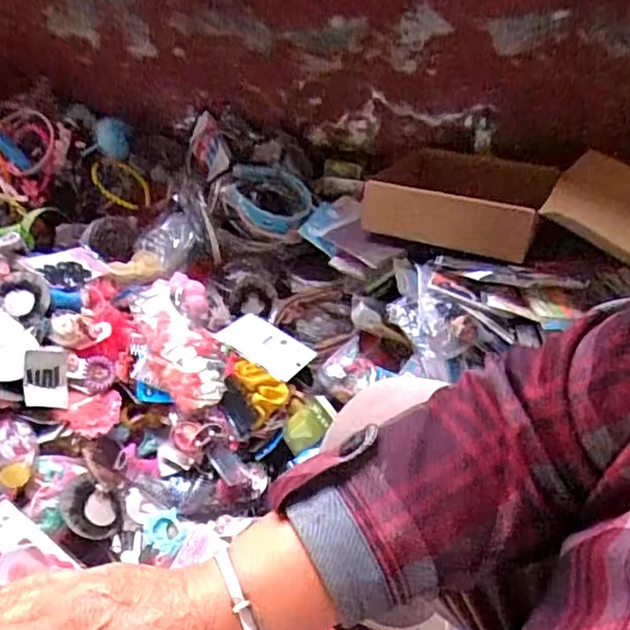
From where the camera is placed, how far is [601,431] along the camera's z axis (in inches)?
11.13

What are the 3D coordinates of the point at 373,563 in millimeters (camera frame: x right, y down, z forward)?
(29, 124, 286)

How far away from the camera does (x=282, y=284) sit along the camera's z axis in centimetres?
110.2

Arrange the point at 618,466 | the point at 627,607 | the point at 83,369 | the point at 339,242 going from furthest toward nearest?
the point at 339,242 → the point at 83,369 → the point at 618,466 → the point at 627,607

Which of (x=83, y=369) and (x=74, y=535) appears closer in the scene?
(x=74, y=535)

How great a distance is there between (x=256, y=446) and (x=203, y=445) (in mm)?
78

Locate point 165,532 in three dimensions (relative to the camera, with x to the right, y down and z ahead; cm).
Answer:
(-20.6, 30.0, 78.5)

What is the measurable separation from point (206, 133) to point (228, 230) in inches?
13.24

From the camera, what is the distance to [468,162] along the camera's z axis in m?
1.305

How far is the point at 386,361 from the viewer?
3.398 ft

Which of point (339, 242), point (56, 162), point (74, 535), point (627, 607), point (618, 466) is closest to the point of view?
point (627, 607)

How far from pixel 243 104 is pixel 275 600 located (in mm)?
1263

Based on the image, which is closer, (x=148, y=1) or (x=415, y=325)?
(x=415, y=325)

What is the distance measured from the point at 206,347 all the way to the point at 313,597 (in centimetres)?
67.4

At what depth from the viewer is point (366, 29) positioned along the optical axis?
47.61 inches

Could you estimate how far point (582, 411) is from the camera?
29.0 centimetres

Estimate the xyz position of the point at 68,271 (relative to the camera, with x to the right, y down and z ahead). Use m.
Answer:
(-0.423, -0.074, 1.008)

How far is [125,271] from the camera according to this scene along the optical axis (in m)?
1.073

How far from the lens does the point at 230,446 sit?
0.863m

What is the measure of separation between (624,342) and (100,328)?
31.70 inches

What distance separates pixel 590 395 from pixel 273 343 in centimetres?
71.3

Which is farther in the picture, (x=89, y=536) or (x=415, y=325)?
(x=415, y=325)

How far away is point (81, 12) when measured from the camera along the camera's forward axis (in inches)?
53.82
